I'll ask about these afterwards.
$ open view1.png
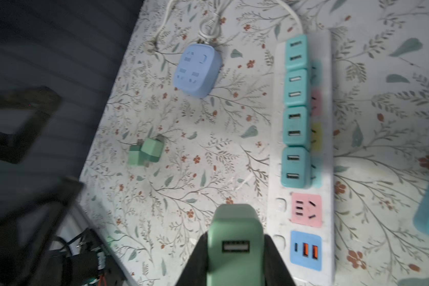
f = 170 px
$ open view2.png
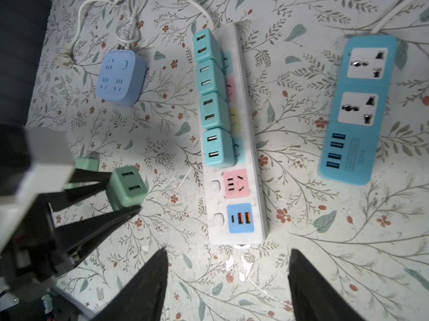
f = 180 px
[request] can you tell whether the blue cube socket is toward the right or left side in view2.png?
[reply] Left.
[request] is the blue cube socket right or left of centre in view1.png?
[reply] Right.
